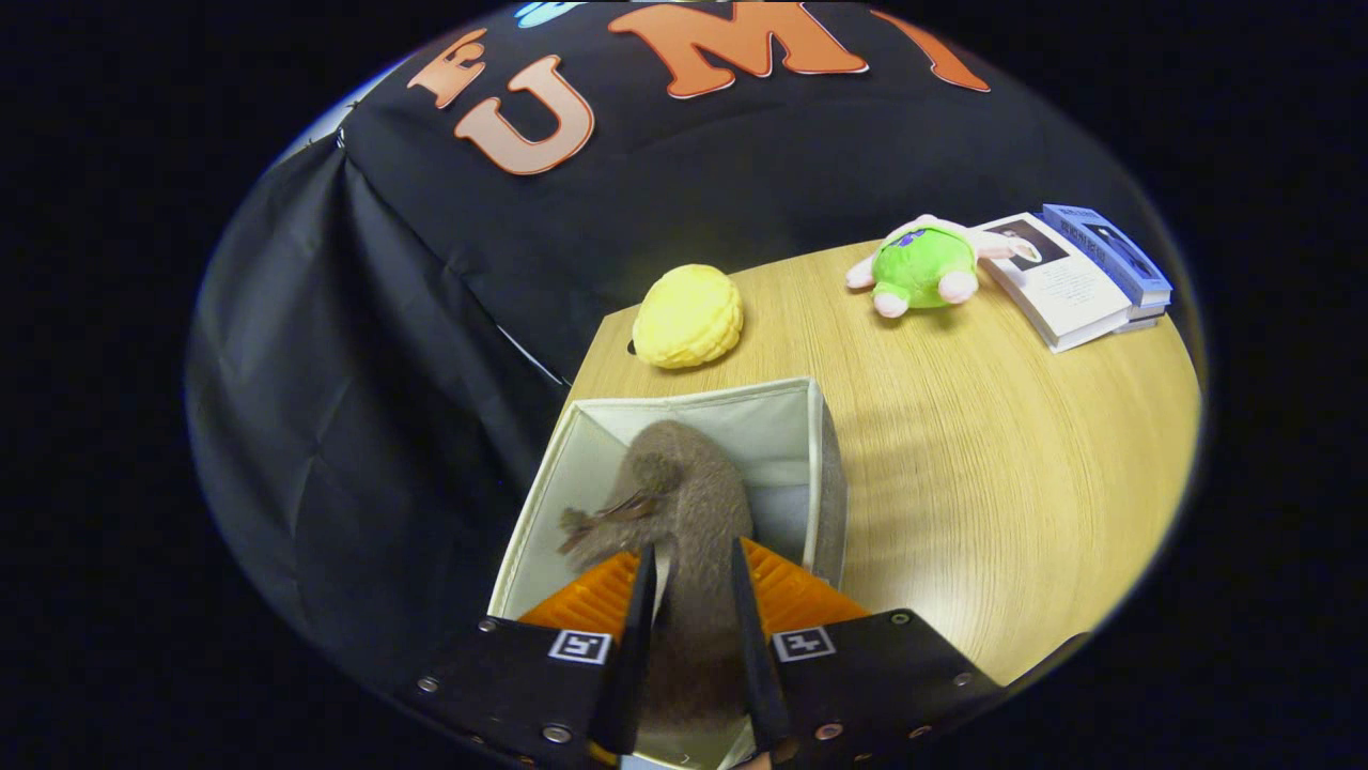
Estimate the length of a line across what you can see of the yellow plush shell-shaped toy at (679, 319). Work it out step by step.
True size ≈ 16.3 cm
Opposite edges: (629, 336), (742, 298)
Size in pixels = sqrt((742 - 629)^2 + (336 - 298)^2) = 119 px
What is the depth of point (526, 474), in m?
0.870
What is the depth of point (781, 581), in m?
0.102
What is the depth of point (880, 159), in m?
0.406
